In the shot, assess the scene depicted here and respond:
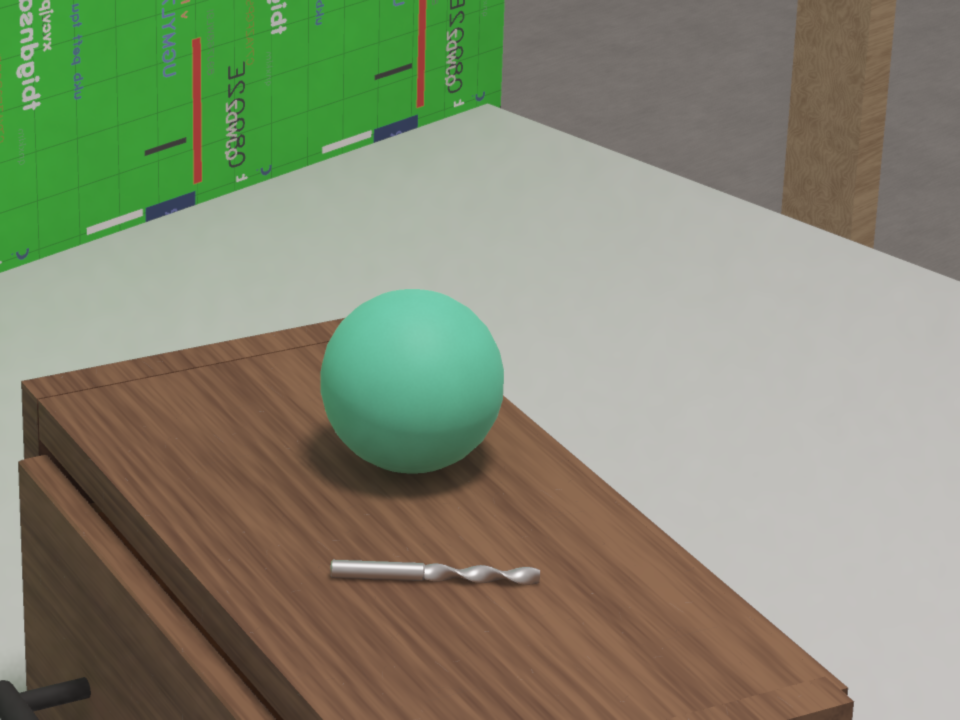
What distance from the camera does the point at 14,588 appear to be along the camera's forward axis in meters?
1.394

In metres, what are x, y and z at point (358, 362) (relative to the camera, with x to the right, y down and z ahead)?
(-0.043, 0.001, 1.116)

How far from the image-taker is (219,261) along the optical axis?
67.68 inches

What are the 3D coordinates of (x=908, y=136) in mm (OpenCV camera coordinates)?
(507, -265, 3735)

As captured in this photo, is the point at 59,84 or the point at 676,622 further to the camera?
the point at 59,84

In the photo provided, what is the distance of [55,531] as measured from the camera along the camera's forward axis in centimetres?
116.6

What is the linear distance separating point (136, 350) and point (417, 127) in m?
0.348

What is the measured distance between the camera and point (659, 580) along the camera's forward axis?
108.4cm

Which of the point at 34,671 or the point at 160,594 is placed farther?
the point at 34,671

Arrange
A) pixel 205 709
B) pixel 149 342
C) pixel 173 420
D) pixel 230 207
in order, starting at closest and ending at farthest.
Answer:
pixel 205 709, pixel 173 420, pixel 149 342, pixel 230 207

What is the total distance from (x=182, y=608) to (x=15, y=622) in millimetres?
152

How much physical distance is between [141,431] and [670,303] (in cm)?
56.6

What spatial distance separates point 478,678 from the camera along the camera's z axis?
1023mm

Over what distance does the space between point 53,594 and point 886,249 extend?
7.672ft

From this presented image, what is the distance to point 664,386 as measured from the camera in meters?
1.597

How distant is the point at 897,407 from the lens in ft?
5.195

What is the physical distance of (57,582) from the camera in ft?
3.854
